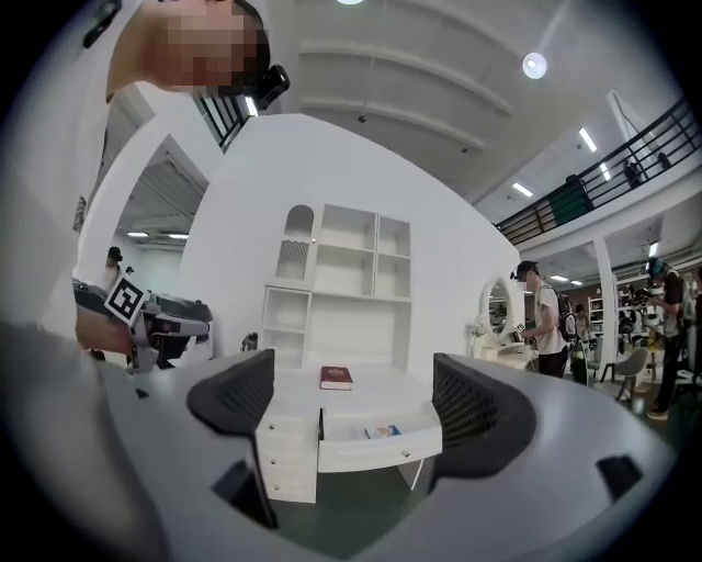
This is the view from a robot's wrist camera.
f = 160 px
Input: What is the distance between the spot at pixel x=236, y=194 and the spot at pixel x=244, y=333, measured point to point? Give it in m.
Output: approximately 1.29 metres
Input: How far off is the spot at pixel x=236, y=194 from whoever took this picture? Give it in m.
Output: approximately 1.34 metres
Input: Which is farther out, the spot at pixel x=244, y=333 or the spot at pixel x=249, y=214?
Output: the spot at pixel x=249, y=214
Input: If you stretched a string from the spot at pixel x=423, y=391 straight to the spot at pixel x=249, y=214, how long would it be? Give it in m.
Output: approximately 1.86 metres
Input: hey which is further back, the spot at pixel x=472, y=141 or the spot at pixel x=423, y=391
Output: the spot at pixel x=472, y=141
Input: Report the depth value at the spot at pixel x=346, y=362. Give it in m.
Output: approximately 1.18 metres
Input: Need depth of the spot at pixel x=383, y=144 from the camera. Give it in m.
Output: approximately 3.68 metres
